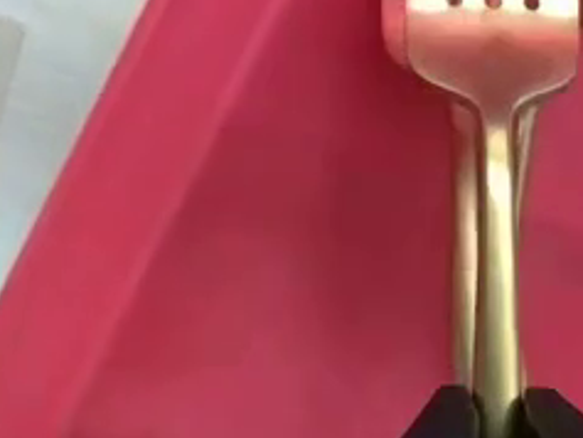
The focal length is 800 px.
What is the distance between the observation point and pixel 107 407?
175mm

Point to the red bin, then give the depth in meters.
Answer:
(269, 350), 0.174 meters

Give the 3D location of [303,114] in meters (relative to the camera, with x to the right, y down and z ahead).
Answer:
(0.003, -0.021, 0.169)

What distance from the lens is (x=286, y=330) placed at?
17.3 cm

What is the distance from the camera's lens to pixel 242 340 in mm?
174

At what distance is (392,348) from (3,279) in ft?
0.265

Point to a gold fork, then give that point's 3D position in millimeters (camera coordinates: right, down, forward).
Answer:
(498, 6), at (30, -31, 116)

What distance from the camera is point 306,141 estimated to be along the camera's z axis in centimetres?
16.9

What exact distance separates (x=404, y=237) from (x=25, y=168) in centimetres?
7.7

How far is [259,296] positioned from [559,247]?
6.6 centimetres

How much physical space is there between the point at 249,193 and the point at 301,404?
0.155 ft

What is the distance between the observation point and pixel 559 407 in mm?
94

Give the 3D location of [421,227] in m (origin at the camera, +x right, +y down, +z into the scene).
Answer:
(0.028, 0.002, 0.170)

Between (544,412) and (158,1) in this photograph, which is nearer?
(544,412)

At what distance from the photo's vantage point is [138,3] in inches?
6.60

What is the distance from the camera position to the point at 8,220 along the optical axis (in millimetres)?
172

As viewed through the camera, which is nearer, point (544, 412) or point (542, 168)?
point (544, 412)

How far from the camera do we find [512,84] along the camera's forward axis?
4.42 inches
